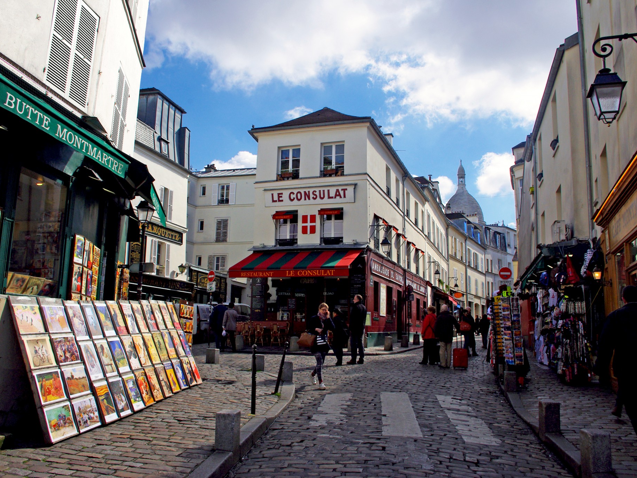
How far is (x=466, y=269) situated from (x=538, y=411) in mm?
44088

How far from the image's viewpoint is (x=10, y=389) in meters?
5.01

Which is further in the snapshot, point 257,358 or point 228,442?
point 257,358

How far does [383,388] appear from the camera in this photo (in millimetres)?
9538

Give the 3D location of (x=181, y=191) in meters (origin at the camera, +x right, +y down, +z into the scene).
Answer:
(-7.51, -2.62, 28.92)

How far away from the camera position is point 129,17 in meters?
12.0

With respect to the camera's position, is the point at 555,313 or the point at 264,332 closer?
the point at 555,313

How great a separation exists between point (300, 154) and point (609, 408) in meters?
19.0

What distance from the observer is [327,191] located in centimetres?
2412

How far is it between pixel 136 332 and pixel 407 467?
4279 mm

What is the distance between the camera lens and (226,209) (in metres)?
36.4

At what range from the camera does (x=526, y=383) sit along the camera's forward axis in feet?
34.9

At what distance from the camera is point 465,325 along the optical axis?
53.4 feet

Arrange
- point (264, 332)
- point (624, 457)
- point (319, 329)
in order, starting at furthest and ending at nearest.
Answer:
point (264, 332) > point (319, 329) > point (624, 457)

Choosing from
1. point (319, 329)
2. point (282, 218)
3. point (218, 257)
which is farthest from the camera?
point (218, 257)

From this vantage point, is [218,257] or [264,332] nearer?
[264,332]

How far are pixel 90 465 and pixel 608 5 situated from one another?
12.1 metres

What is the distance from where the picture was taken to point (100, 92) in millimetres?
10494

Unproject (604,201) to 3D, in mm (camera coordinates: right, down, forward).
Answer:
(5535, -722, 10359)

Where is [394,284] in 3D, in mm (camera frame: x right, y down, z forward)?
(4074, 2434, 28328)

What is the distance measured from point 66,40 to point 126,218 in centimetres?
440

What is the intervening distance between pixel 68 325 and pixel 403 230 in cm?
2556

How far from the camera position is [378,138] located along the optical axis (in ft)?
84.7
